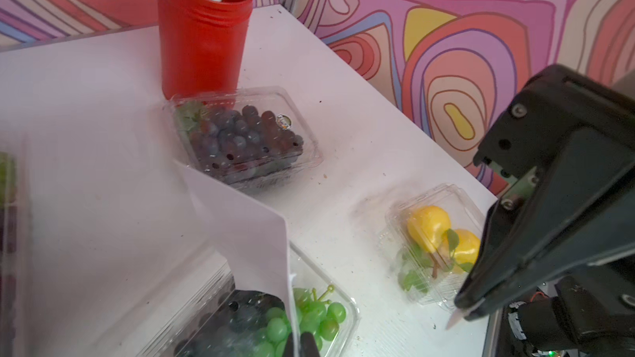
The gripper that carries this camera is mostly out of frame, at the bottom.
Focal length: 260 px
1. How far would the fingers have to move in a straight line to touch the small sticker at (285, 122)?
290 mm.
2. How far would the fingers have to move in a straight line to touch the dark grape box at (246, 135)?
258 mm.
